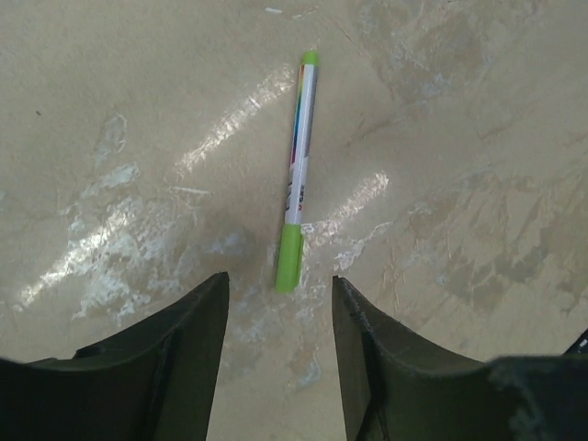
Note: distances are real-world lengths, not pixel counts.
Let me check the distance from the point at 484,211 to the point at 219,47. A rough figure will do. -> Approximately 0.20 meters.
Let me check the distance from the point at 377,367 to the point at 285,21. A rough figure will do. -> Approximately 0.20 meters.
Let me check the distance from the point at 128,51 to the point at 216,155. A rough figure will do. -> Approximately 0.07 meters.
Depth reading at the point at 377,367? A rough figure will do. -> Approximately 0.08 meters.
